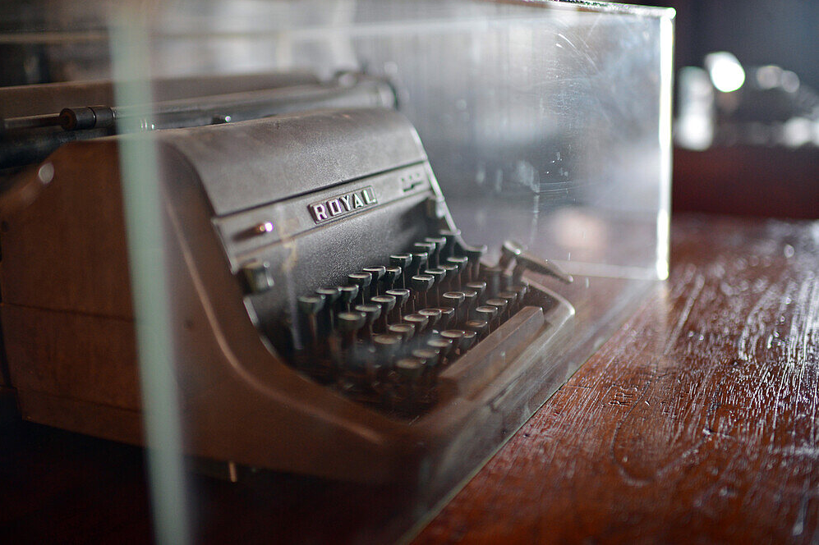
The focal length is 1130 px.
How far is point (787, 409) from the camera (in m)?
0.84
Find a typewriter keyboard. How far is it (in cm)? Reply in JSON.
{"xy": [413, 320], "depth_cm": 83.7}
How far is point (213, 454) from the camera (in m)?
0.76
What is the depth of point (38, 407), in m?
0.82
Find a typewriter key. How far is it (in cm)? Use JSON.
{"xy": [311, 316], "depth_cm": 79.7}
